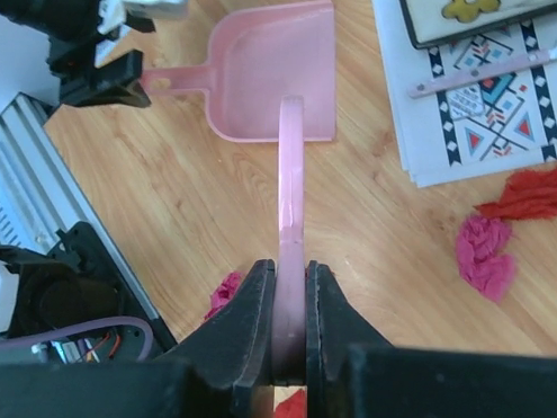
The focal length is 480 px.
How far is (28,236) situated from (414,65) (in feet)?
1.559

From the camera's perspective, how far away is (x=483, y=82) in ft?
1.349

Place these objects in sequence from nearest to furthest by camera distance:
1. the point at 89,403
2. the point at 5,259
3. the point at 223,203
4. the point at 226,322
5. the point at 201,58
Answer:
the point at 89,403 → the point at 226,322 → the point at 5,259 → the point at 223,203 → the point at 201,58

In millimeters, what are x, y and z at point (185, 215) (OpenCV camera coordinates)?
(-97, 7, 507)

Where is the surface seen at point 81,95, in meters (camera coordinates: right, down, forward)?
(-0.160, -0.092, 0.397)

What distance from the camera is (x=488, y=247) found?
37.6 cm

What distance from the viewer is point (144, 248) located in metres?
0.520

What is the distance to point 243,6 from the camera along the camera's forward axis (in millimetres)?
520

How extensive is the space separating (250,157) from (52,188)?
26.0 centimetres

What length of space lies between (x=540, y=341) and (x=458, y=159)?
0.523 ft

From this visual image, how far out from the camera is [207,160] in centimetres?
50.7

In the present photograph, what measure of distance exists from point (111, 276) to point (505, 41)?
17.50 inches

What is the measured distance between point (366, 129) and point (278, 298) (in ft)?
1.158

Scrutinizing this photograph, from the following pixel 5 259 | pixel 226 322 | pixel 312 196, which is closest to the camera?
pixel 226 322

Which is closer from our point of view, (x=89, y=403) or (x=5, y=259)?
(x=89, y=403)

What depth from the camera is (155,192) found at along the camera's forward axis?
525mm

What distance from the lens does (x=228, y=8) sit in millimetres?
527

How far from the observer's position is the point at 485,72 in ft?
1.331

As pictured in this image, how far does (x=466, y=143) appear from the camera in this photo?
1.342ft

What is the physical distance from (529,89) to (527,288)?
0.164 meters

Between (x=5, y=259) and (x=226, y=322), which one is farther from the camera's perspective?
(x=5, y=259)

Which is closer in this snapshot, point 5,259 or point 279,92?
point 5,259

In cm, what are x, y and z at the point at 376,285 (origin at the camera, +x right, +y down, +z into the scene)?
(8.6, 6.7, 42.1)
